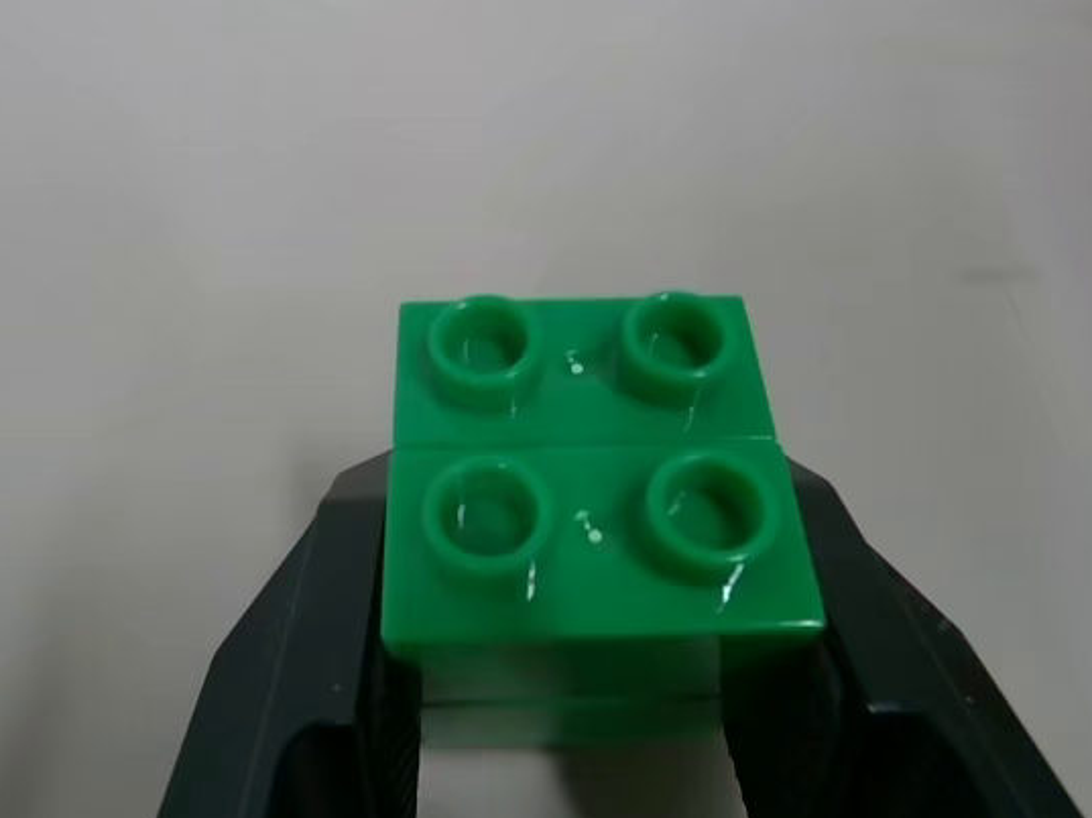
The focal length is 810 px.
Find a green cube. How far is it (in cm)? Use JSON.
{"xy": [596, 540], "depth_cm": 6.6}
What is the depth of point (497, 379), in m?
0.072
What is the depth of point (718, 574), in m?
0.063
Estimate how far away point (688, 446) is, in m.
0.072
